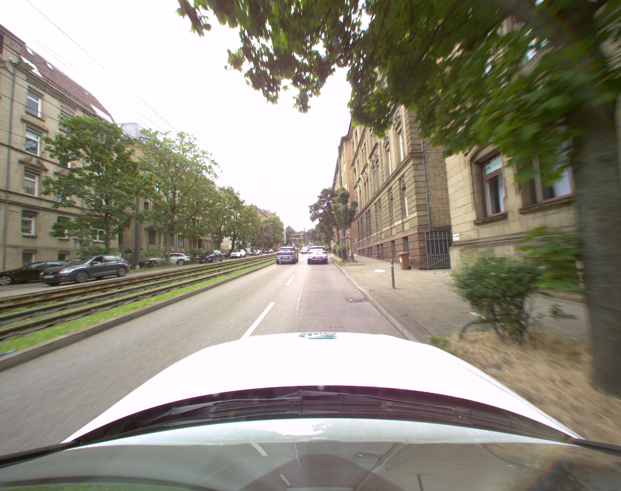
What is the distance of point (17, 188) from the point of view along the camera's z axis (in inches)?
717

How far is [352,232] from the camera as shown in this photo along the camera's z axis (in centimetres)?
3509

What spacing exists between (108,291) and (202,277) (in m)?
4.27

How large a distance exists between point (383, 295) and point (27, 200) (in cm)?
2848

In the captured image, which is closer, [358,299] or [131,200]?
[358,299]

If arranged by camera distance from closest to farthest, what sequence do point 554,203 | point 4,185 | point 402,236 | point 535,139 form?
point 535,139
point 554,203
point 402,236
point 4,185

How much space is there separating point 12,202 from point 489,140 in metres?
29.4

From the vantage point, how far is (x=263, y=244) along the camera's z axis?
228 feet

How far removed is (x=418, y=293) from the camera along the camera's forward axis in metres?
6.42

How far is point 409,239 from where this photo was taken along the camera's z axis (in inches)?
526

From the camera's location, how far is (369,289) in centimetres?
762

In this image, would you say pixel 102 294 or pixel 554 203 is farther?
pixel 102 294

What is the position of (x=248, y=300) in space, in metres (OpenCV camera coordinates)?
(-1.93, 1.61, 6.75)

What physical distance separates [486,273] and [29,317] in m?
9.53

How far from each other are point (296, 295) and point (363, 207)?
790 inches

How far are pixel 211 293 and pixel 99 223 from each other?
66.1 ft

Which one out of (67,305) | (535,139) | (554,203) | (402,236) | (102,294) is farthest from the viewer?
(402,236)

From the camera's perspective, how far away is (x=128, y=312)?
5199mm

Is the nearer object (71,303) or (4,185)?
(71,303)

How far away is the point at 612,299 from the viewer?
1.78 meters

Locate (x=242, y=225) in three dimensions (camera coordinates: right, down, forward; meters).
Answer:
(-13.95, -3.60, 44.98)

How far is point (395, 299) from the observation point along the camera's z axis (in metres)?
5.89

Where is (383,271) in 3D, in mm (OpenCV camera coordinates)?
(3477, 1396, 11830)
